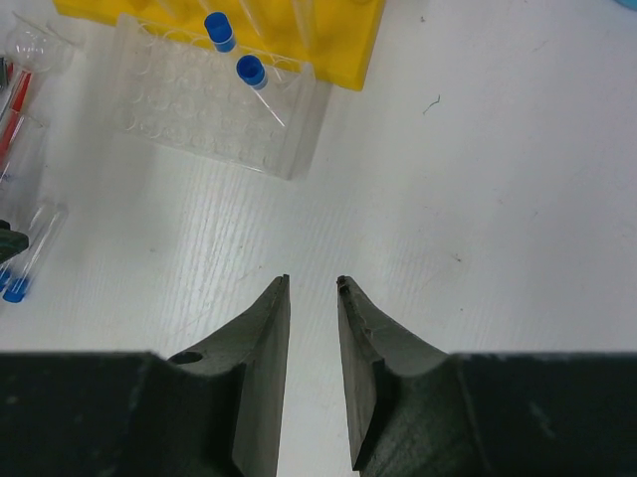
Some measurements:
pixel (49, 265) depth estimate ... 304 mm.
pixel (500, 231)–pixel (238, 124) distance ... 204 mm.
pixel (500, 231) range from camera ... 275 mm.
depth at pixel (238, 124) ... 284 mm.
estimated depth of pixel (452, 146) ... 274 mm.
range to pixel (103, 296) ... 303 mm.
